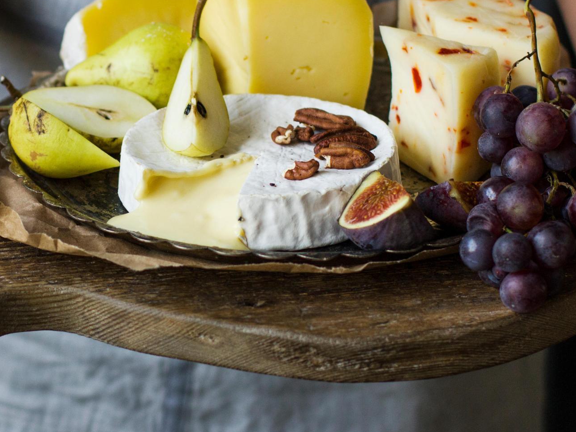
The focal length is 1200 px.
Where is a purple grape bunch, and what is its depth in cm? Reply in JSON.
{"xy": [539, 184], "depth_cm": 53.6}
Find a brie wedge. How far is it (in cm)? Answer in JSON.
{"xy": [244, 181], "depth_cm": 54.3}
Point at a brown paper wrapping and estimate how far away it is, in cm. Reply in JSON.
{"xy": [54, 230], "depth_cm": 51.7}
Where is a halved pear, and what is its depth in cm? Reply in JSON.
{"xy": [197, 98], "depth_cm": 55.4}
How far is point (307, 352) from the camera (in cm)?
46.3
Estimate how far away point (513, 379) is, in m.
0.83
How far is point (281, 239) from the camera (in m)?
0.52
